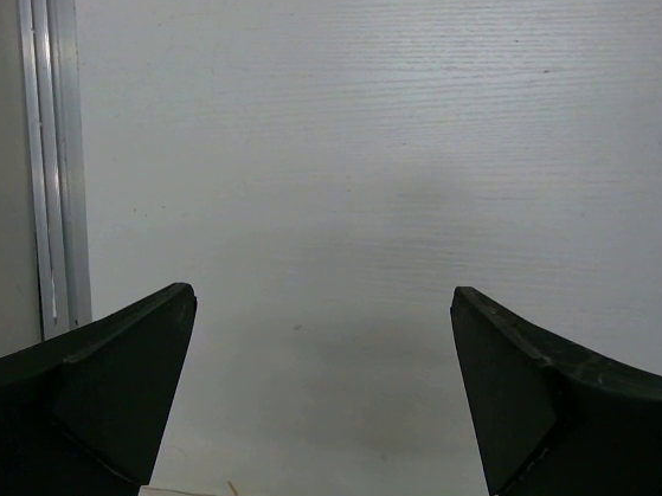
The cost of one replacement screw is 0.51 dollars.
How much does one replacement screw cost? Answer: 0.51 dollars
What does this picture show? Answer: Two dark gripper fingers reach over a mostly bare, pale surface with faint grain lines, with silvery metal strips along the left side.
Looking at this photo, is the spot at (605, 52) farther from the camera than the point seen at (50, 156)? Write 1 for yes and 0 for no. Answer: 0
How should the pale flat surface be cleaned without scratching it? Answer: Wipe gently with a soft cloth
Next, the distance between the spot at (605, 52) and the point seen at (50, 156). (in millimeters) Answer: about 388 millimetres
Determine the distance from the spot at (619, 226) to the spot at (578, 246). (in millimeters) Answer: about 25 millimetres
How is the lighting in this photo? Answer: The lighting is rather dim and uneven, with a brighter sheen near the top.
